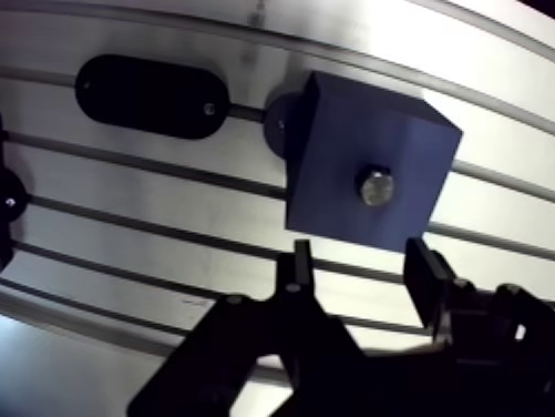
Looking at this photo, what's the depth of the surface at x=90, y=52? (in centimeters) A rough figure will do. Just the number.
25
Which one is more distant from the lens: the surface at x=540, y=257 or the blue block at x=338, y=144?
surface at x=540, y=257
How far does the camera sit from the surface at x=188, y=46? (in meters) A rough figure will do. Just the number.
0.25
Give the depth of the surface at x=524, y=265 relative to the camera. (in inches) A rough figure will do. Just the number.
12
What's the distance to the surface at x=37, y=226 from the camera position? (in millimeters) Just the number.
311
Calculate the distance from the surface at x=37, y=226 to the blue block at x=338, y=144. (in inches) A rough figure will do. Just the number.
10
